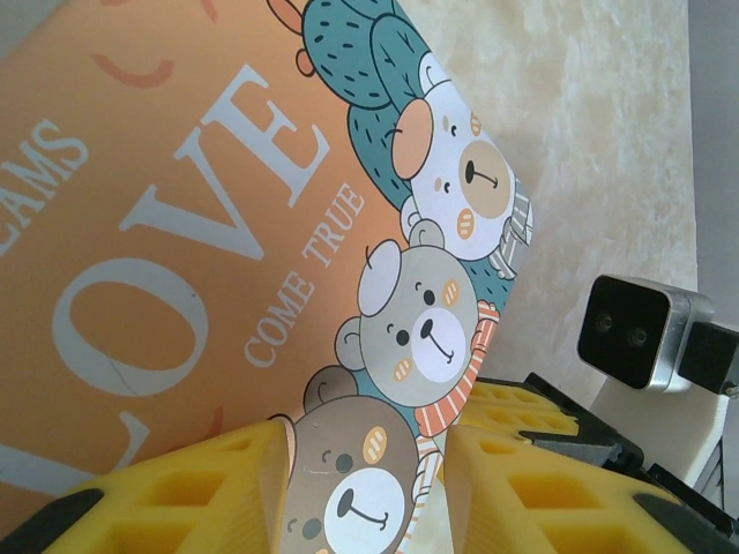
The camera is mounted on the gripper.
lens-to-pixel (105, 405) distance: 3 in.
foreground pick, pixel (381, 219) vs pixel (510, 215): Pixel (381, 219).
pixel (569, 51) camera range: 12 in.
pixel (114, 110) depth estimate: 3 in.
closer to camera (pixel (463, 113) vs pixel (554, 142)): Pixel (463, 113).
